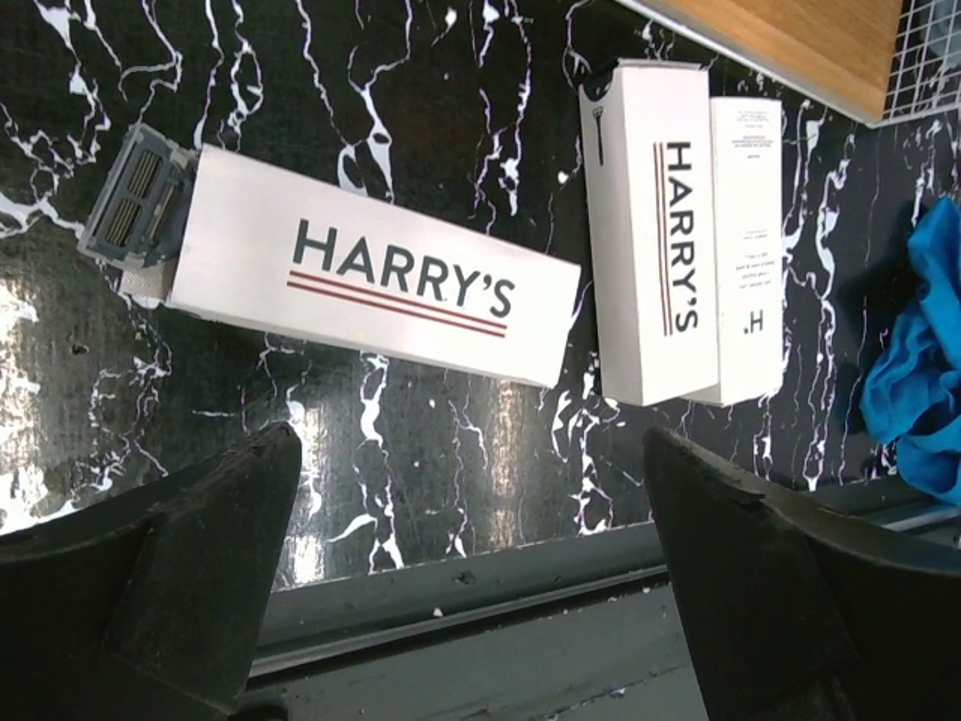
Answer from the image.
the box at (x=646, y=111) len (centimeters): 16.5
the box at (x=646, y=111) physical width (centimeters): 6.4
camera-to-blue cloth distance (centimeters): 45.2
camera range to the box at (x=646, y=111) (centimeters): 27.8
spatial distance the razor icon at (x=598, y=111) to the blue cloth at (x=912, y=386) (centimeters): 35.4
